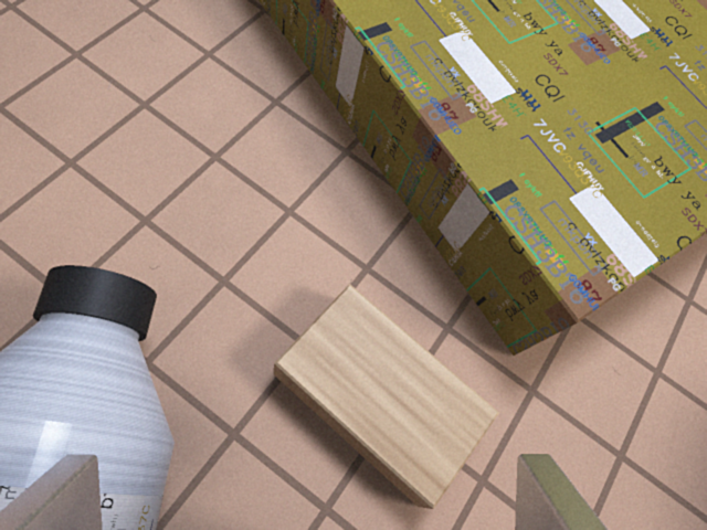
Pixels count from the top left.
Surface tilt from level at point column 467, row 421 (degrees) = 0
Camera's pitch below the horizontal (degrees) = 65
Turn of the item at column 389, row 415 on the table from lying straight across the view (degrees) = 40
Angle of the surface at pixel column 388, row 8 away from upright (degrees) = 90
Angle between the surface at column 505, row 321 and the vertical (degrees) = 0
